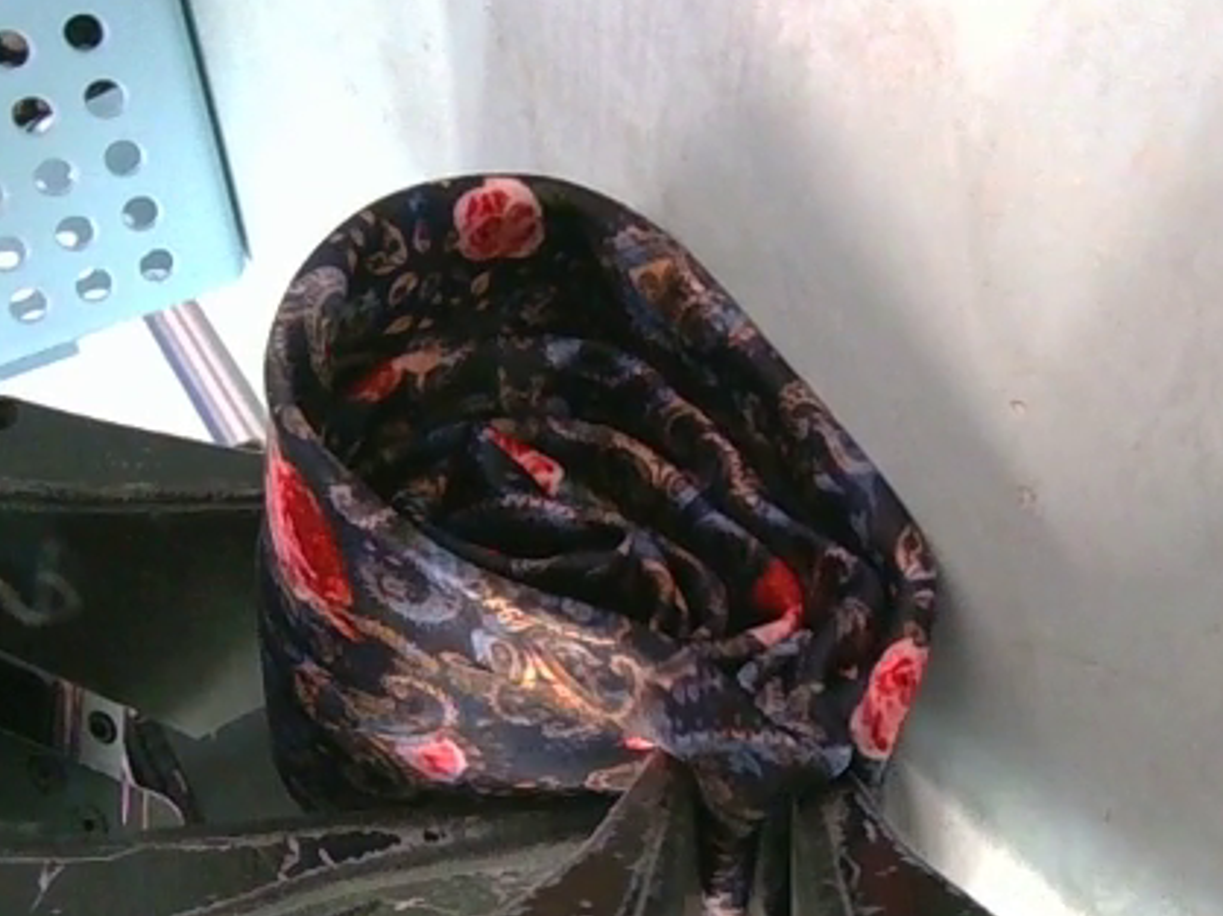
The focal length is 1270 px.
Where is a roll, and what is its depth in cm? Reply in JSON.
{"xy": [583, 513], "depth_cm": 13.7}
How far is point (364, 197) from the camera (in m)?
0.235
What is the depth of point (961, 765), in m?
0.141
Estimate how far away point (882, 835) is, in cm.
11.0
